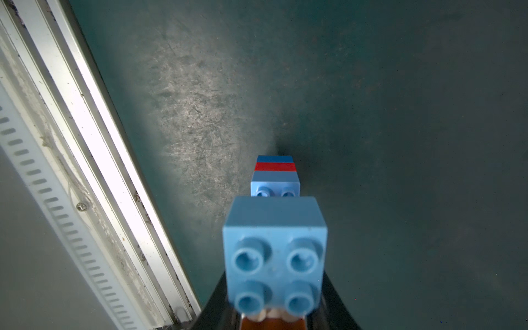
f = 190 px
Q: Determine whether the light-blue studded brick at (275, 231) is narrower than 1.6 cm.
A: No.
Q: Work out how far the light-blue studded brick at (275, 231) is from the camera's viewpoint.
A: 5.7 cm.
